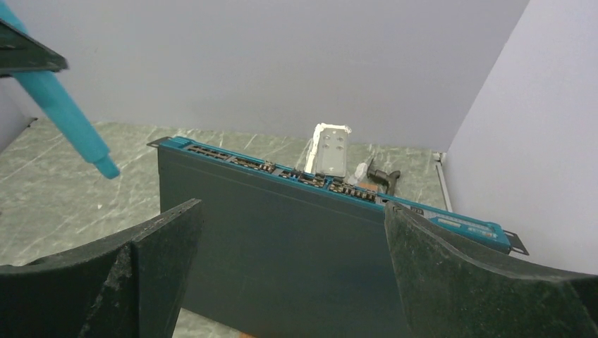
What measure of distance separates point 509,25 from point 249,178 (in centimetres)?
56.4

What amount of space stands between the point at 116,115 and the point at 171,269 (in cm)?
88.4

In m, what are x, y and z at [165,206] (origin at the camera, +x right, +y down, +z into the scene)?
(-0.201, 0.057, 0.441)

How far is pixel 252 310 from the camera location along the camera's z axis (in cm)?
47.2

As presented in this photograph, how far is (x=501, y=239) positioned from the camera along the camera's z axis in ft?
1.085

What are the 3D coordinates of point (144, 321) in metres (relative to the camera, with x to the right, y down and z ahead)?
(-0.050, 0.048, 0.094)

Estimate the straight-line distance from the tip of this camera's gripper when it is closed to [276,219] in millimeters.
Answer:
254

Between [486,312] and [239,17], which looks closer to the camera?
[486,312]

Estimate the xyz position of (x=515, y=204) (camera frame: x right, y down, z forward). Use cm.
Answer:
(36.2, 6.4, 52.2)

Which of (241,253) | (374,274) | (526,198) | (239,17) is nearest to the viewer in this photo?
(374,274)

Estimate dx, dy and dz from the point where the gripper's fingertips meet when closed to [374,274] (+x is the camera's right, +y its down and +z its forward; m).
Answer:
(0.093, 0.116, 0.235)

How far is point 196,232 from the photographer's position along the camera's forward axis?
14.0 cm

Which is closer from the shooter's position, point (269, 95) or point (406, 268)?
point (406, 268)

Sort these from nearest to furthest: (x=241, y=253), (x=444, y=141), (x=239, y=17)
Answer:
(x=241, y=253) < (x=239, y=17) < (x=444, y=141)

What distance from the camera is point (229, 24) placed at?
629 mm

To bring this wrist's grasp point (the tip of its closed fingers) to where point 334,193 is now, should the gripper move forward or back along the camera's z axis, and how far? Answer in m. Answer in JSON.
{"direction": "forward", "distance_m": 0.212}

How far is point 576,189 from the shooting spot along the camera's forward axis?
1.323ft

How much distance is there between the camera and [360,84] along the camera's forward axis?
697 mm

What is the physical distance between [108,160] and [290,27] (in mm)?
422

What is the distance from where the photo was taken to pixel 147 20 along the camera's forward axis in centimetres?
64.0

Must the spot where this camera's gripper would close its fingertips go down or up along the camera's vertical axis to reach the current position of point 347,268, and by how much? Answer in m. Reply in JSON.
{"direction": "down", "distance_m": 0.111}

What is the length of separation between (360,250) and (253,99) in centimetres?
50.9

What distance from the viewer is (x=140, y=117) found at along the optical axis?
0.839m

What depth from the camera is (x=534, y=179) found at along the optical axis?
47.9 centimetres

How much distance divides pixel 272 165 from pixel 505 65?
1.677 ft

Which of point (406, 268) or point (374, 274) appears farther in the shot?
point (374, 274)

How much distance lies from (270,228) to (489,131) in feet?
1.643
